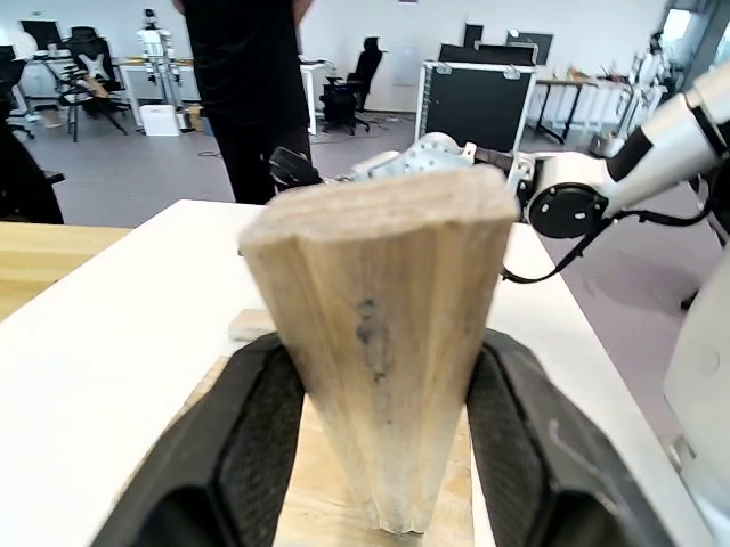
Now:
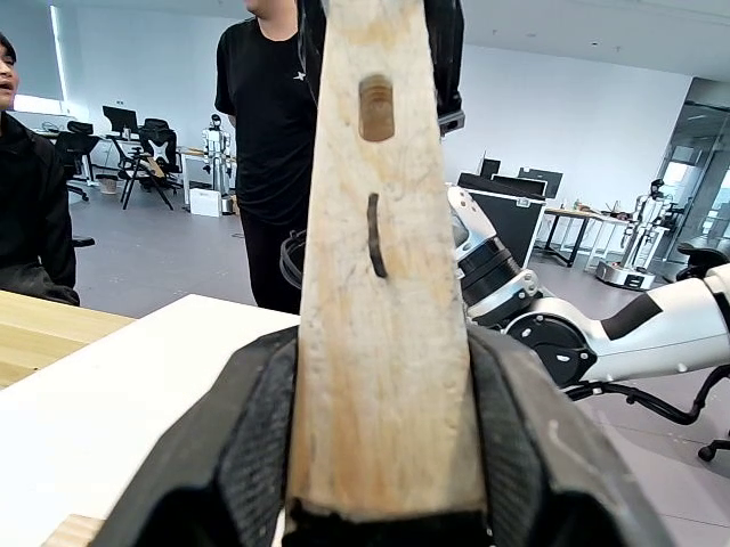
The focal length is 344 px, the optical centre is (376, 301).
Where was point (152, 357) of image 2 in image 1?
[162, 256]
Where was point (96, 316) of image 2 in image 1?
[92, 231]
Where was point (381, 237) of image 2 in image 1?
moved
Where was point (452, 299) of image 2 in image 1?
moved
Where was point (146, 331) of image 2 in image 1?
[148, 236]
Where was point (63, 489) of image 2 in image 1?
[119, 362]
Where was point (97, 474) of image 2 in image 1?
[147, 348]
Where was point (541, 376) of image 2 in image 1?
on the gripper
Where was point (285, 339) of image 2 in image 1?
on the gripper
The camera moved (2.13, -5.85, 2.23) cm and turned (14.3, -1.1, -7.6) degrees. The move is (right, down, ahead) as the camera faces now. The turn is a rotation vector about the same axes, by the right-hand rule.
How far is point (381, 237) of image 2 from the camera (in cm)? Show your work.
Same point in image 1: it moved, so can't triangulate
Depth by eye ≈ 8.3 cm
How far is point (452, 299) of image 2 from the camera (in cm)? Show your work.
Same point in image 1: it moved, so can't triangulate
Depth by eye ≈ 7.9 cm
